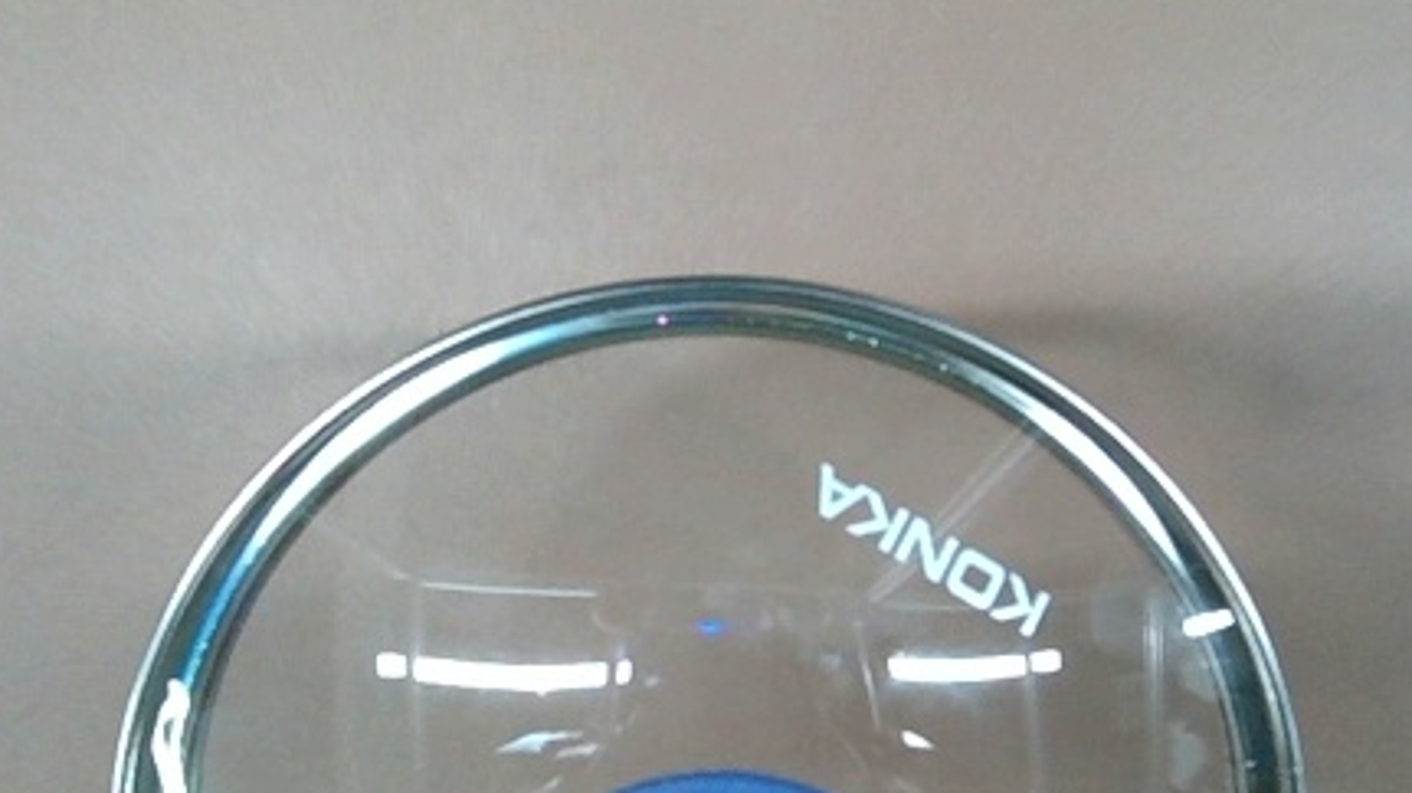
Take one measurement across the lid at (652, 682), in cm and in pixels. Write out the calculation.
Actual size ≈ 16.2 cm
Edge pixels: (144, 666), (1287, 702)
Size in pixels = sqrt((1287 - 144)^2 + (702 - 666)^2) = 1144 px
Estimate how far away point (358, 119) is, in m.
0.288
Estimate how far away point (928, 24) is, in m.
0.281
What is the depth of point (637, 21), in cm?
28.2
